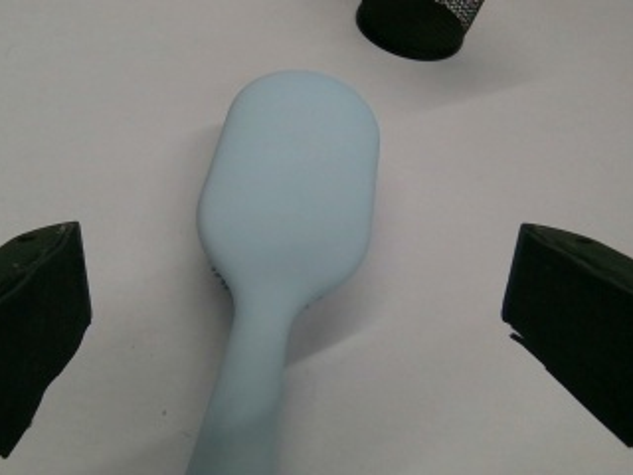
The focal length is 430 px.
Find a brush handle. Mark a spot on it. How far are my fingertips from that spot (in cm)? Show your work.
Where the fingertips would meet: at (305, 266), depth ≈ 11.4 cm
Brush handle: at (236, 450), depth ≈ 12.9 cm
Ahead = object depth - fingertip depth = 12.9 - 11.4 = 1.5 cm
Right of the fingertips ≈ -1.9 cm
Down from the fingertips ≈ 5.7 cm
Total distance = √(ahead² + right² + down²) = √(1.5² + (-1.9)² + 5.7²) = 6.2 cm
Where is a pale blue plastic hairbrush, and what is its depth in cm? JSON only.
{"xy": [285, 212], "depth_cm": 16.7}
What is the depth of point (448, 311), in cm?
19.6
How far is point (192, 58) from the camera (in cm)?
27.4
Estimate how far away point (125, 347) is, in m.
0.169
